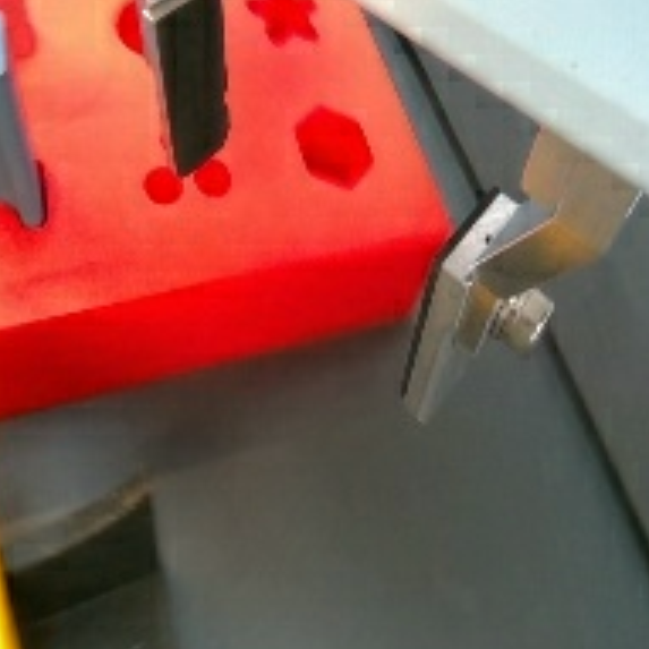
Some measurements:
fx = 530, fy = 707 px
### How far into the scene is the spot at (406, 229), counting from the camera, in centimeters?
Its depth is about 22.9 cm.

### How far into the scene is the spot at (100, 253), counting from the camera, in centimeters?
Its depth is about 18.9 cm.

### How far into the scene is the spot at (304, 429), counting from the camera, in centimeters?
Its depth is about 23.6 cm.

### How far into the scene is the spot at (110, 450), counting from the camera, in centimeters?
Its depth is about 21.0 cm.

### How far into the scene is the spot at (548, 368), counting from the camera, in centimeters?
Its depth is about 28.2 cm.

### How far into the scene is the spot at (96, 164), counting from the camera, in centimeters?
Its depth is about 20.5 cm.

